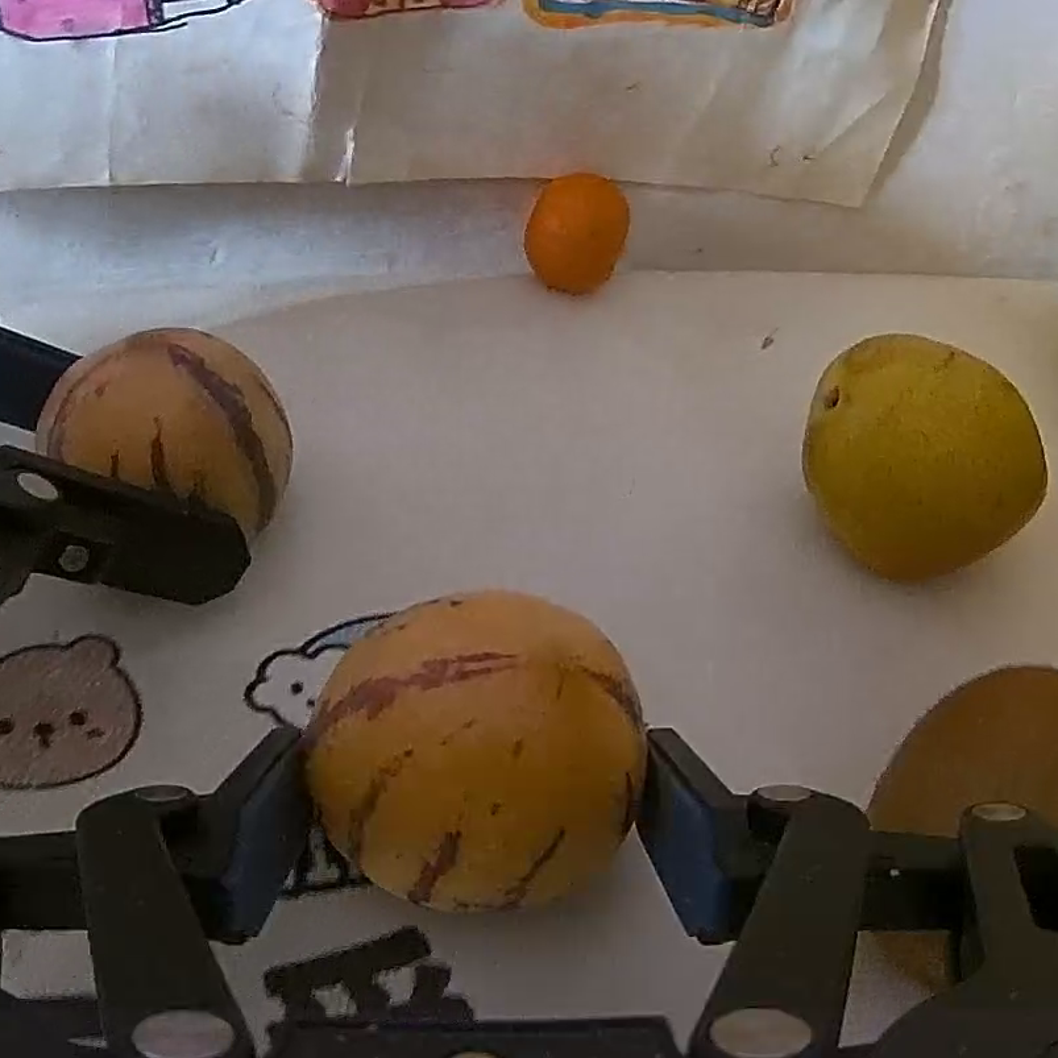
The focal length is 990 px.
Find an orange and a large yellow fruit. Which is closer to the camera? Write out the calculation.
Orange: pixel (576, 235), depth ≈ 26.1 cm
Large yellow fruit: pixel (480, 734), depth ≈ 11.4 cm
Depths: 11.4 < 26.1
Closer to the camera: large yellow fruit
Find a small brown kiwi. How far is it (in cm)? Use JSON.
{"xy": [1044, 739], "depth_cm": 13.9}
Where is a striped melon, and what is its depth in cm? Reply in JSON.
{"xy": [173, 407], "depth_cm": 17.1}
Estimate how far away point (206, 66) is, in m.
0.21
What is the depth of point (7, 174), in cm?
21.3
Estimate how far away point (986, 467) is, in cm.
19.2
